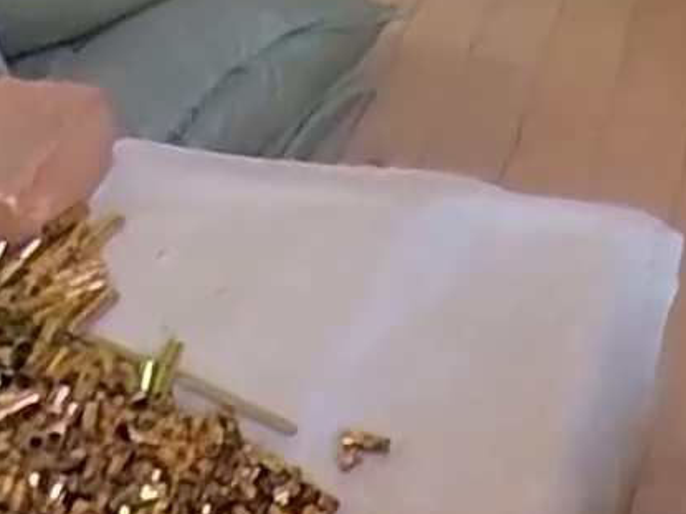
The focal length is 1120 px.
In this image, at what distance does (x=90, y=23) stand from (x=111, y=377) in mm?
629

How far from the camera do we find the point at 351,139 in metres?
1.674

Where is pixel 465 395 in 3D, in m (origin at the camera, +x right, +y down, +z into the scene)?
(0.060, 0.067, 0.544)

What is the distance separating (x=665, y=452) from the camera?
114.0 cm

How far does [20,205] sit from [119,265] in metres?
0.063

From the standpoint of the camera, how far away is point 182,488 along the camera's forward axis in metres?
0.494

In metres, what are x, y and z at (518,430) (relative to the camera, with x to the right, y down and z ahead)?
(0.083, 0.082, 0.530)

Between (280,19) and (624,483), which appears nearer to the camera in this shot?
(624,483)

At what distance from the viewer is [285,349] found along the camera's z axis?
0.571 meters

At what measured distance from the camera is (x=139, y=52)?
1.163 meters

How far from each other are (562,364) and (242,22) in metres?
0.809

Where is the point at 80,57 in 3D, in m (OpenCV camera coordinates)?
(-0.254, -0.194, 1.105)

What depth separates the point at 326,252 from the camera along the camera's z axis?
616mm

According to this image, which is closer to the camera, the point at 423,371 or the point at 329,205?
the point at 423,371

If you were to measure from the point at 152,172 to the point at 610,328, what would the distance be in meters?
0.299

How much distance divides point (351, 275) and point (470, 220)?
8.1 centimetres

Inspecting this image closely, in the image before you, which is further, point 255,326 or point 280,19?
point 280,19

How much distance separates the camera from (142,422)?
537mm

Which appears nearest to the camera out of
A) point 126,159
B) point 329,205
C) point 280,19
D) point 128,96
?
point 329,205

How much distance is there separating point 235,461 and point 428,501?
3.57 inches

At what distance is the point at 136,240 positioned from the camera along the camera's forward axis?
0.652m

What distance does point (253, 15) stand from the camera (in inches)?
50.39

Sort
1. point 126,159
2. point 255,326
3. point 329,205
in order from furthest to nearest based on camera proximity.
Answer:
point 126,159 → point 329,205 → point 255,326
